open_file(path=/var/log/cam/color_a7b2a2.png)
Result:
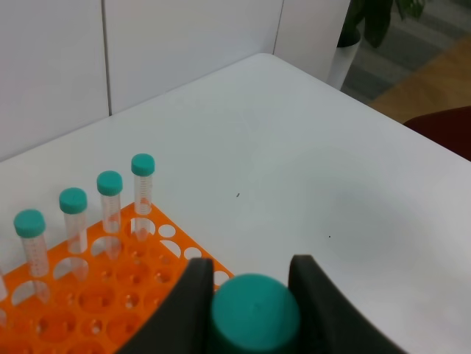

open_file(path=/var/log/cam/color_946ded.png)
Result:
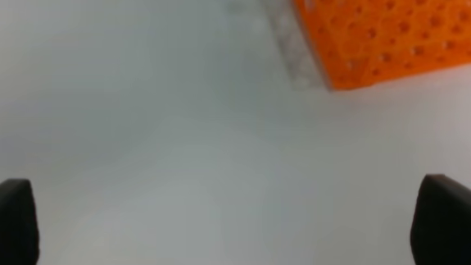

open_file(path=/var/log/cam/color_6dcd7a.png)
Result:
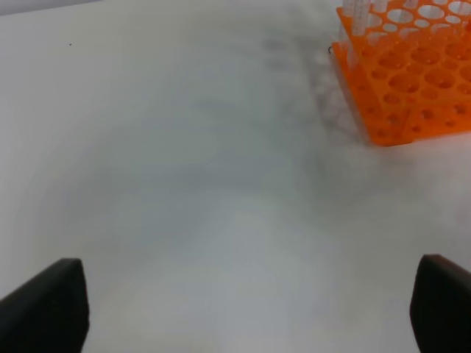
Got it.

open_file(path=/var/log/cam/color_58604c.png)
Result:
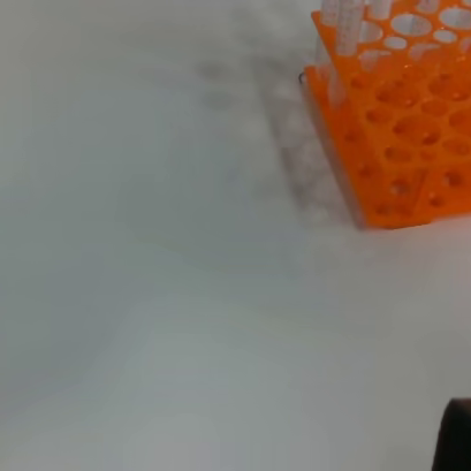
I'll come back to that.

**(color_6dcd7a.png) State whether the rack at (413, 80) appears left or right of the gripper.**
Right

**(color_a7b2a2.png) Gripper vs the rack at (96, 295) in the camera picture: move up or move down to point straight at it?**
Down

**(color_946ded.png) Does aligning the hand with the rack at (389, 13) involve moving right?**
Yes

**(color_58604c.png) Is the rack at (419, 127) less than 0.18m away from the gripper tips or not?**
No

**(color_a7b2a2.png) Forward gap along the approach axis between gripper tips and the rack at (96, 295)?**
Roughly 0.194m

